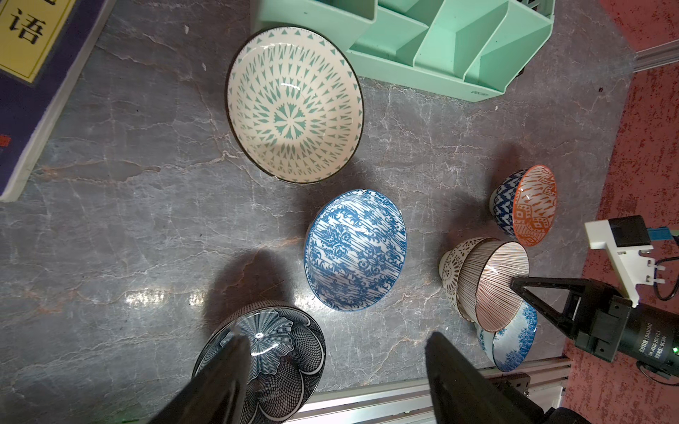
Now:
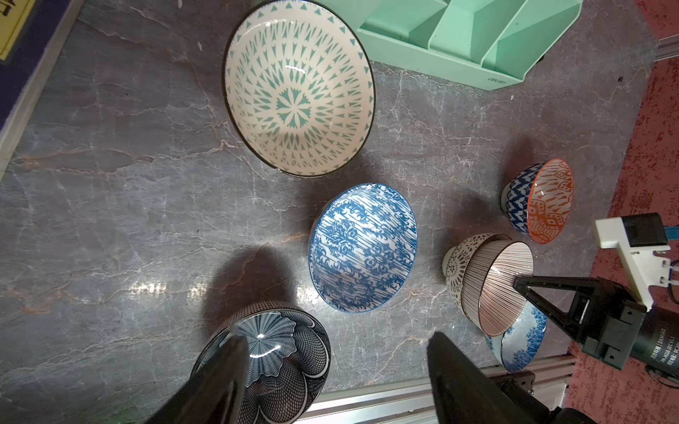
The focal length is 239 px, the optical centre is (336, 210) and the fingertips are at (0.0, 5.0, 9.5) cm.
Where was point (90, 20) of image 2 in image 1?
[106, 46]
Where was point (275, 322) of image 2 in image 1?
[273, 321]
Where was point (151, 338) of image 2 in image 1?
[155, 337]
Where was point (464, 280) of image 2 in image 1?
[459, 282]
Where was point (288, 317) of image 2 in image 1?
[285, 316]
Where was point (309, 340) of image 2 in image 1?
[306, 339]
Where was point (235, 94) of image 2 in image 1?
[236, 110]
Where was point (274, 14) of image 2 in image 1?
[271, 39]
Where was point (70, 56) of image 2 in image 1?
[88, 78]
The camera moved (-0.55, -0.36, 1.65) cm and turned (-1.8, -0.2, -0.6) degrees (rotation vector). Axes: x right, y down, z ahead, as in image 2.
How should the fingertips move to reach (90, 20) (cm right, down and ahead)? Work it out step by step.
In image 1: (106, 46)
Lens distortion: small, but non-square pixels can throw off triangulation
Depth by eye ≈ 16.6 cm
Right of the camera ≈ -17.2 cm
Down from the camera ≈ -12.4 cm
From the fingertips = (right, down, depth) - fingertips = (-17.2, -12.4, 16.6) - (0.0, 5.0, 9.5) = (-17.2, -17.4, 7.1) cm
Is that point where the fingertips would close? no
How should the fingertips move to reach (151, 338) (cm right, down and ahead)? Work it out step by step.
In image 1: (155, 337)
Lens distortion: small
With the camera's turn undone = (155, 337) rotated by (1.8, 0.2, 0.6) degrees = (158, 325)
Parallax in y = 325 - 338 = -13 px
Pixels from centre = 325 - 210 = 115 px
Depth = (focal length * move down - pixels from centre * move ahead) / parallax = (239 * (-0.36) - 115 * 1.65) / (-13) = (-86.04 - 189.75) / (-13) = -275.79 / (-13) = 21.2 cm
Right of the camera ≈ -16.5 cm
Down from the camera ≈ 10.7 cm
From the fingertips = (right, down, depth) - fingertips = (-16.5, 10.7, 21.2) - (0.0, 5.0, 9.5) = (-16.5, 5.7, 11.7) cm
Is that point where the fingertips would close? no
